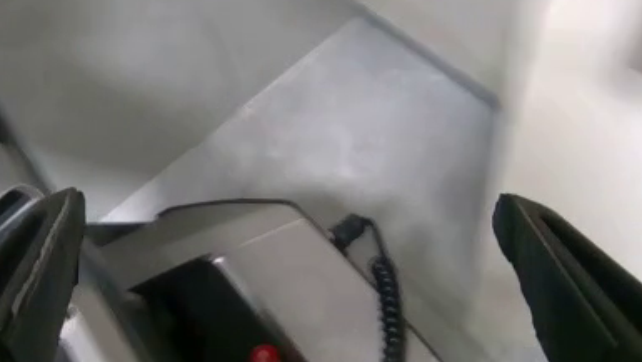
[request] Which of these is closer to the viewer: the spot at pixel x=220, y=264 or the spot at pixel x=195, y=114?
[reply] The spot at pixel x=220, y=264
[request] Which of these is closer to the viewer: the spot at pixel x=321, y=349 or the spot at pixel x=264, y=99?
[reply] The spot at pixel x=321, y=349
[request] Which of these is closer to the viewer: the spot at pixel x=260, y=357 or the spot at pixel x=170, y=109?
[reply] The spot at pixel x=260, y=357
[request] how about the spot at pixel x=280, y=22, is it farther than 100cm from the camera
[reply] Nope
[request] Give an estimate of the distance between the spot at pixel x=220, y=264 and the spot at pixel x=195, y=114.
[reply] ~35.9cm
[request] Estimate the real-world distance between the spot at pixel x=321, y=349 and the spot at pixel x=280, y=22.
[reply] ~52.4cm
